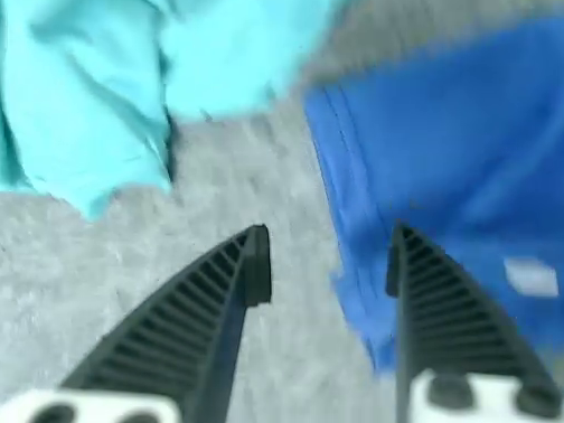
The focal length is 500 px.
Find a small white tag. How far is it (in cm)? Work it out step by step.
Location: (532, 278)
Opposite edges: (507, 278), (556, 278)
Apparent size = 556 - 507 = 49 px
Actual size ≈ 2.1 cm
Depth = focal length · actual size / apparent size = 500 · 2.1 / 49 = 21.4 cm
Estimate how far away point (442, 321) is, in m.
0.093
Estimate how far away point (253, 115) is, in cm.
25.1
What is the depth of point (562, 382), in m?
0.231
